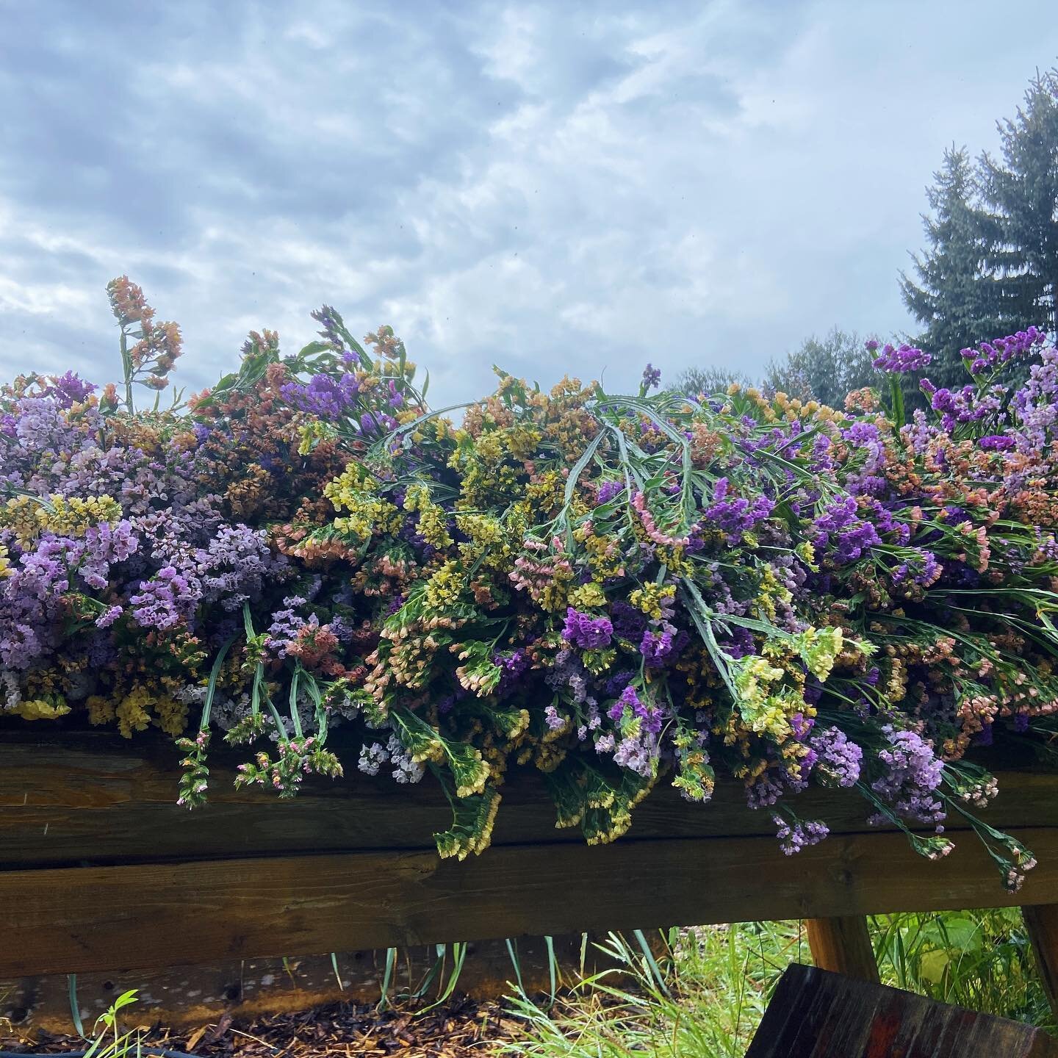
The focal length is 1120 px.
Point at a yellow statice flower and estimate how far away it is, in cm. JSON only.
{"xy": [427, 516], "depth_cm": 99.0}
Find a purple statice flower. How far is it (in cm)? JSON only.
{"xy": [910, 776], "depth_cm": 99.2}
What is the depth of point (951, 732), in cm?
106.4
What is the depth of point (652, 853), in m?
1.108
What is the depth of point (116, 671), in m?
0.961
